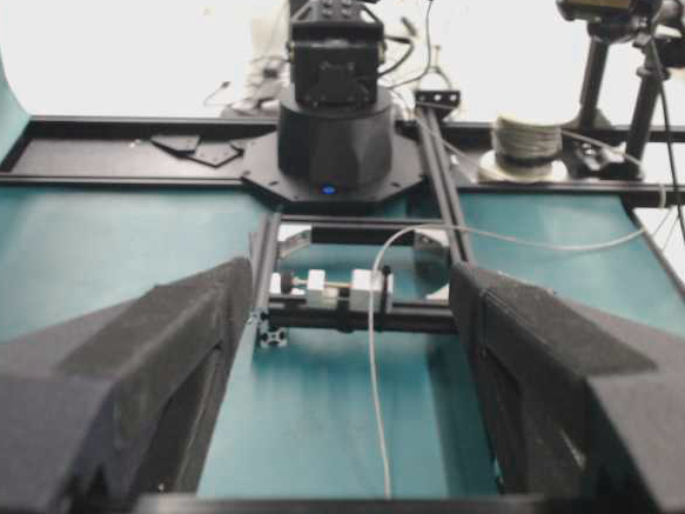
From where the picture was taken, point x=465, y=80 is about 112.1 centimetres away.
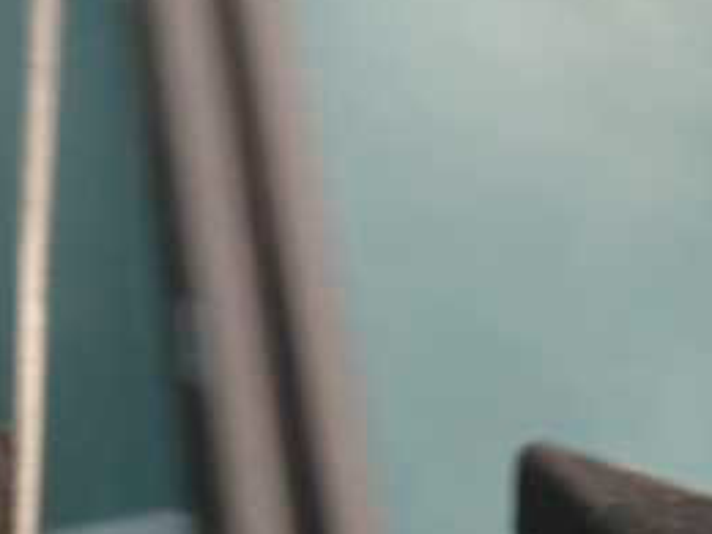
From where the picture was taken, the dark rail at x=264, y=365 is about 22.3 centimetres away.
